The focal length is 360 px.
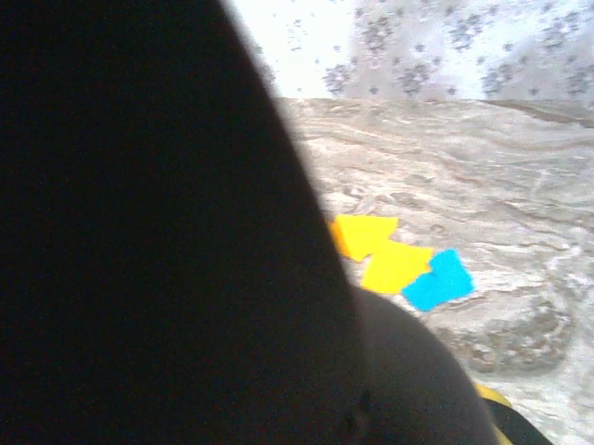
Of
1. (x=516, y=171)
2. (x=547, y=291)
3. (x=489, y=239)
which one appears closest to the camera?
(x=547, y=291)

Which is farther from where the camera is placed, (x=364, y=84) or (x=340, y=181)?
(x=364, y=84)

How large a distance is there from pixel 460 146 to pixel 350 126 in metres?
0.153

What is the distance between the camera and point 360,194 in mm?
433

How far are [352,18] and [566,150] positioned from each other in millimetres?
329

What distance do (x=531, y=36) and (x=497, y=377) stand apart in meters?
0.444

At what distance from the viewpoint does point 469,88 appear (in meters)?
0.538

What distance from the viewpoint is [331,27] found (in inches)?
19.75

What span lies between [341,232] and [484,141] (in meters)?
0.251

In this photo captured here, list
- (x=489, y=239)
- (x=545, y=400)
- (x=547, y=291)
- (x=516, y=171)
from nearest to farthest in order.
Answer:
(x=545, y=400) → (x=547, y=291) → (x=489, y=239) → (x=516, y=171)

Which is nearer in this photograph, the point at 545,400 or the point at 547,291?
the point at 545,400

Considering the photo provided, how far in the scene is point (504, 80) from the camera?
1.714 ft

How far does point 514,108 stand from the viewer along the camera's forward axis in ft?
1.729

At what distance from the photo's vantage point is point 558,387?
10.93 inches

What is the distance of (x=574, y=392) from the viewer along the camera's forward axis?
275 millimetres

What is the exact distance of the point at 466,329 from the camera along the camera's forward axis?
0.313 m

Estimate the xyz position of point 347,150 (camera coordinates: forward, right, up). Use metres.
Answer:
(0.490, 0.067, 0.098)

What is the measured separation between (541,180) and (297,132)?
0.318 m

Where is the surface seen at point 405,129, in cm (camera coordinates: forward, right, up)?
(51.2, 15.1, 13.3)

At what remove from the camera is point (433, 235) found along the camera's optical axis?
15.14 inches

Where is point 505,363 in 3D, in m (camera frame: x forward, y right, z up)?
(0.292, 0.169, -0.115)

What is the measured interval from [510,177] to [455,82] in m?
0.186

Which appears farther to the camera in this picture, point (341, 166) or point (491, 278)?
point (341, 166)
